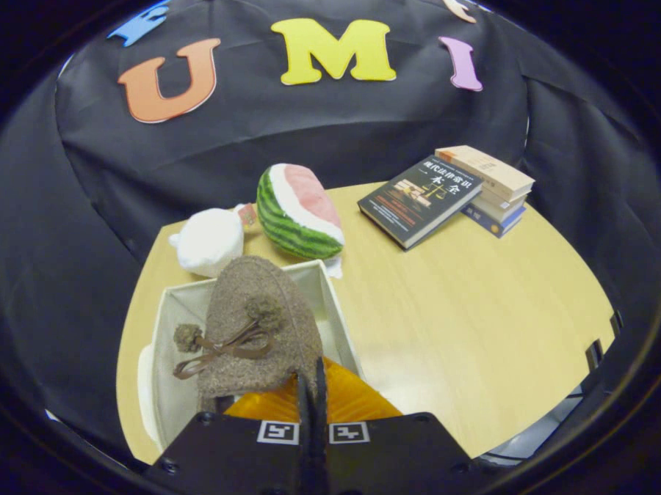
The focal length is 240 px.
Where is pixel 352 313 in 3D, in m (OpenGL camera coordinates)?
(0.036, -0.123, -0.372)

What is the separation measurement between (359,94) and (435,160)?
0.324m

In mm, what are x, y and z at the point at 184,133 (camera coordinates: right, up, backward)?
(-418, 390, -510)

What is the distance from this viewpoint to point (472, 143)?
0.737 m

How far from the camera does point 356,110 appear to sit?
0.594 metres

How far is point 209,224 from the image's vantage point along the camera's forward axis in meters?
0.404

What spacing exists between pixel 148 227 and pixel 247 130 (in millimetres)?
527

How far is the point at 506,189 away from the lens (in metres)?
0.439

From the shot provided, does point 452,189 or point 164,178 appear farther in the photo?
point 164,178

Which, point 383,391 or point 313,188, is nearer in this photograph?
point 383,391

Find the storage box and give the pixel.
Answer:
[169,332]

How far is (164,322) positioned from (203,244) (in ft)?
0.674

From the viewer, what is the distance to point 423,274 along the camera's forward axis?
0.423m

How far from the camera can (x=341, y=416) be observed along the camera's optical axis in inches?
2.83

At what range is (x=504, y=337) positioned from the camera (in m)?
0.287

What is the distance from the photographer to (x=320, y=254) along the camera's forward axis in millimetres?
408

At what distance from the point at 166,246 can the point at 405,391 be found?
2.317 feet

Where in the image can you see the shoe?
(256, 325)

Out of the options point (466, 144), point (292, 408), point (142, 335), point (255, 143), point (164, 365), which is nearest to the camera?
point (292, 408)
